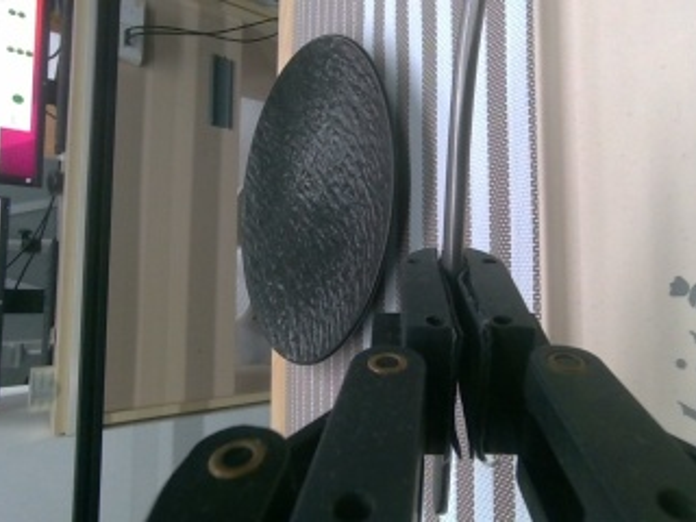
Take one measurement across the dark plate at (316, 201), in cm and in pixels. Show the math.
Real span: about 20.0 cm
Edge pixels: (317, 40), (317, 362)
Span in the image = 362 - 40 = 322 px
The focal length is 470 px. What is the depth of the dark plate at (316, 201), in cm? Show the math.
Depth = focal length * real span / span in the image = 470 * 20.0 / 322 = 29.2 cm
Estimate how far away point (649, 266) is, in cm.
14.9
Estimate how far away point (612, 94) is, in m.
0.161
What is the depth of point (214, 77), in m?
1.329
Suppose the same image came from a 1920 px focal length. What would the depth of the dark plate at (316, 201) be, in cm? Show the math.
Depth = focal length * real span / span in the image = 1920 * 20.0 / 322 = 119.3 cm
